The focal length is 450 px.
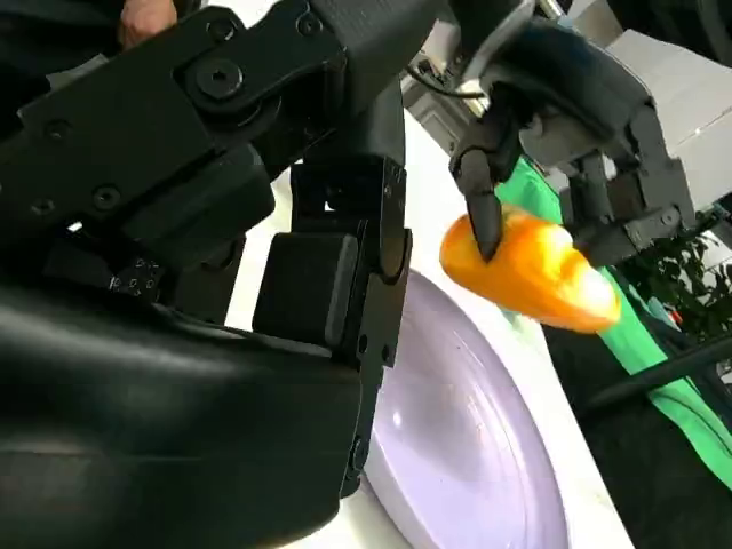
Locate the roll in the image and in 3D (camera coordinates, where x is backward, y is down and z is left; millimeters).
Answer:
[532, 269], at (-192, -1, -72)

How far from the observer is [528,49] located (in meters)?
0.178

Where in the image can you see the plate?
[458, 447]

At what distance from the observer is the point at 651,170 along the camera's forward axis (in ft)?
0.603

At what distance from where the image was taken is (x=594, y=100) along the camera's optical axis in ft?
0.565
